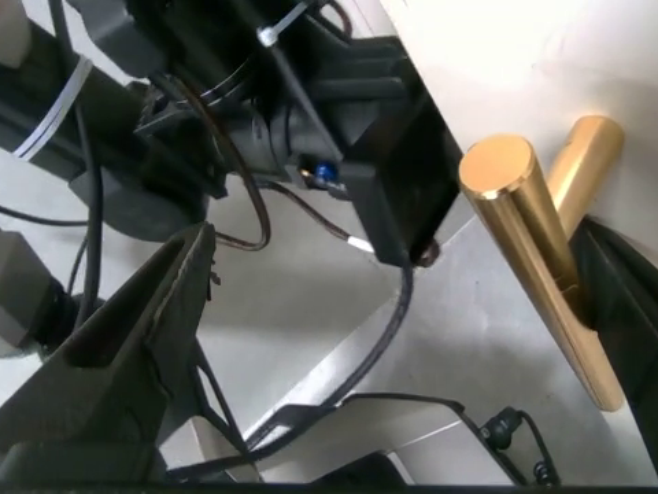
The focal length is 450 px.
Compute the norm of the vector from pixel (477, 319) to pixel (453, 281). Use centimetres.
Best guess: 8.5 cm.
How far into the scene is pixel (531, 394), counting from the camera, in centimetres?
Pixel (531, 394) sits about 66.5 cm away.
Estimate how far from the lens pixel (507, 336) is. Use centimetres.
72.5 cm.
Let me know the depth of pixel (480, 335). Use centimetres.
75.8 cm or so.
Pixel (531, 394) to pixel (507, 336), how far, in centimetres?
About 9.7 cm.
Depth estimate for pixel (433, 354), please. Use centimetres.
I'd estimate 80.6 cm.
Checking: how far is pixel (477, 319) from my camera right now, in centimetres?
Looks like 77.2 cm.
